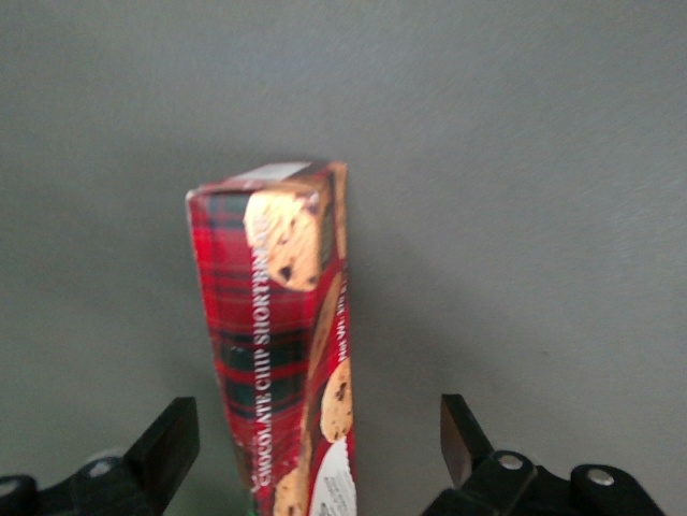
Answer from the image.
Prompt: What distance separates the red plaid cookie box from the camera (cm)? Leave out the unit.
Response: 12.0

